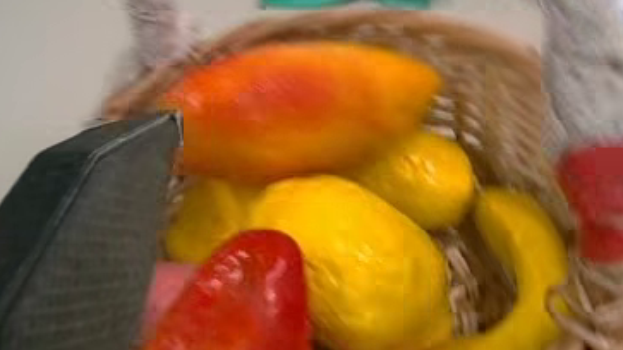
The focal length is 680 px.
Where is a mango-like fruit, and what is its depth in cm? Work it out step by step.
Position in the image: (278, 110)
Endpoints: (291, 43), (312, 172)
Apparent size = √((312 − 291)² + (172 − 43)²) = 131 px
Real size ≈ 4.7 cm
Distance = focal length × real size / apparent size = 680 × 4.7 / 131 = 24.4 cm
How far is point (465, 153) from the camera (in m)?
0.312
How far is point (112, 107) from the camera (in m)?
0.245
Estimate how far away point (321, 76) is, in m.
0.241
